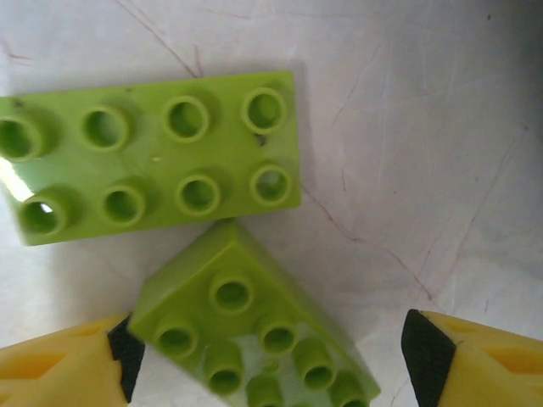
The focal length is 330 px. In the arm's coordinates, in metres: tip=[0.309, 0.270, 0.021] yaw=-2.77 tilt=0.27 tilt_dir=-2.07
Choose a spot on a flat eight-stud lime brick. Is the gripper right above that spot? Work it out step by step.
Flat eight-stud lime brick: at (153, 157)
Where the gripper would land: (272, 330)
Offset right in the image ≈ -0.027 m
Offset up in the image ≈ 0.050 m
Image right, in the arm's axes = (cos(yaw), sin(yaw)) = (cos(-2.77), sin(-2.77)) = (-0.932, -0.363)
Image up, in the arm's axes = (-sin(yaw), cos(yaw)) = (0.363, -0.932)
Move = offset right × image right + offset up × image up = -0.027 × (-0.932, -0.363) + 0.050 × (0.363, -0.932) = (0.043, -0.037) m
New position = tip + move = (0.309, 0.270) + (0.043, -0.037) = (0.352, 0.233) m
Distance to move = √(0.043² + (-0.037)²) = 0.057 m
Lined up (within 0.02 m)? 0.057 ≥ 0.02, so no
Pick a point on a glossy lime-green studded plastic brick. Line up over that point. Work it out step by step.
Glossy lime-green studded plastic brick: at (246, 339)
Where the gripper would land: (272, 330)
Offset right in the image ≈ -0.009 m
Offset up in the image ≈ 0.008 m, ignoring height (the point only appears below the landing spot because of the viewpoint)
Image right, in the arm's axes = (cos(yaw), sin(yaw)) = (cos(-2.77), sin(-2.77)) = (-0.932, -0.363)
Image up, in the arm's axes = (-sin(yaw), cos(yaw)) = (0.363, -0.932)
Move = offset right × image right + offset up × image up = -0.009 × (-0.932, -0.363) + 0.008 × (0.363, -0.932) = (0.011, -0.004) m
New position = tip + move = (0.309, 0.270) + (0.011, -0.004) = (0.320, 0.266) m
Distance to move = √(0.011² + (-0.004)²) = 0.012 m
Already lined up (within 0.02 m)? 0.012 < 0.02, so yes
